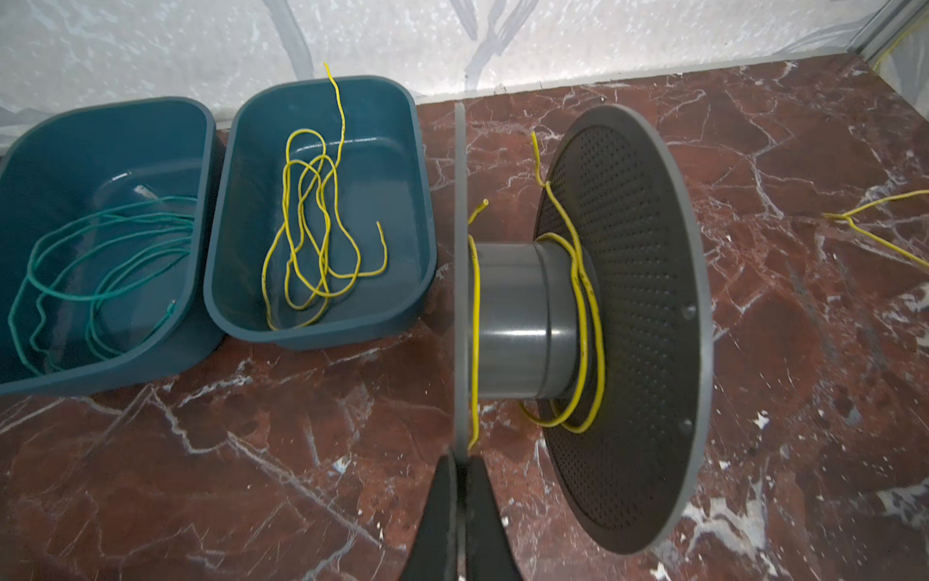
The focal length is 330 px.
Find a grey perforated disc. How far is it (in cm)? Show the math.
Position in the image: (627, 466)
Endpoints: (625, 553), (633, 111)
Apparent size = √((633 − 625)² + (553 − 111)²) = 442 px
True size ≈ 14.4 cm
Depth = focal length × true size ÷ apparent size = 330 × 14.4 ÷ 442 = 10.8 cm
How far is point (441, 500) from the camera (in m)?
0.075
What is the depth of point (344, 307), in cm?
28.7
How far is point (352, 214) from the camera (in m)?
0.324
